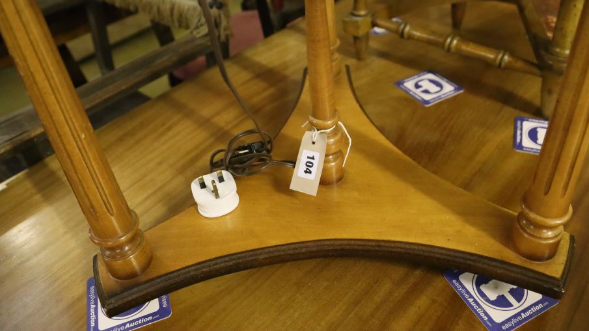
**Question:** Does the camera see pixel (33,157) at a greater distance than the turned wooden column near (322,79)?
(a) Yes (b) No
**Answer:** a

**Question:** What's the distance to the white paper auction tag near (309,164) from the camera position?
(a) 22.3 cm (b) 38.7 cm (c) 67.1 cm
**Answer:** c

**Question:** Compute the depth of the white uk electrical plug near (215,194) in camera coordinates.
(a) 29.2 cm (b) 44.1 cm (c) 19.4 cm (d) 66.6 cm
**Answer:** d

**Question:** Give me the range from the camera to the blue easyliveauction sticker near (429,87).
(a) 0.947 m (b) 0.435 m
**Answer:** a

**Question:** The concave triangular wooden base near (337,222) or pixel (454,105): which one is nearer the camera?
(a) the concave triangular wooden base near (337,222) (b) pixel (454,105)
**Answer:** a

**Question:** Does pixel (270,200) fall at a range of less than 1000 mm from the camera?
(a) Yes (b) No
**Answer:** a

